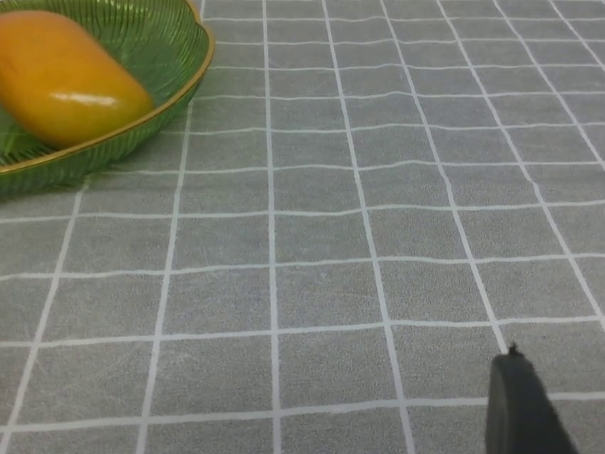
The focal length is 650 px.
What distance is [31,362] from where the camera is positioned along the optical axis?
0.902 ft

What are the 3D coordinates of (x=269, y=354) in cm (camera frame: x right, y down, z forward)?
(-1.4, 5.5, 27.8)

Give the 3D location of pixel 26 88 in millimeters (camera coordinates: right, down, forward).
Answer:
(-143, -72, 347)

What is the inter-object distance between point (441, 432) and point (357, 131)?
21.7cm

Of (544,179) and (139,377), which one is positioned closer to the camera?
(139,377)

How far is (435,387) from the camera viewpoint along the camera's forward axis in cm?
26.5

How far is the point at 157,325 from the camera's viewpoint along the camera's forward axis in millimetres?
290

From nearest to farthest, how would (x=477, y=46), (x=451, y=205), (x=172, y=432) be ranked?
(x=172, y=432)
(x=451, y=205)
(x=477, y=46)

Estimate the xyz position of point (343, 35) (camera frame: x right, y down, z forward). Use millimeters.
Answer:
(33, -153, 522)

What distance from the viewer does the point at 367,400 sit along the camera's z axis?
0.260 meters

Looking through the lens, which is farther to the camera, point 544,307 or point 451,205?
point 451,205

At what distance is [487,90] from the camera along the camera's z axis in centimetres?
45.4

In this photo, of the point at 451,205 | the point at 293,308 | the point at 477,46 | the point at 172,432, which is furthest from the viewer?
the point at 477,46

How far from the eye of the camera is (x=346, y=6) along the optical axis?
566 mm

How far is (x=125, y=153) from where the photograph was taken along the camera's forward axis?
0.364 meters

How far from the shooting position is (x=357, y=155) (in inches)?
15.38

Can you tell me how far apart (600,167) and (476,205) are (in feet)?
0.296

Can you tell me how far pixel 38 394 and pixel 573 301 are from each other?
9.39 inches

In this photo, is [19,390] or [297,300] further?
[297,300]

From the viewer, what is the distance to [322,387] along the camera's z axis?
10.44 inches

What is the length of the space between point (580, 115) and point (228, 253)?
0.856 feet

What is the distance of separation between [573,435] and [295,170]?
207 millimetres

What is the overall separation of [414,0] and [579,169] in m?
0.267
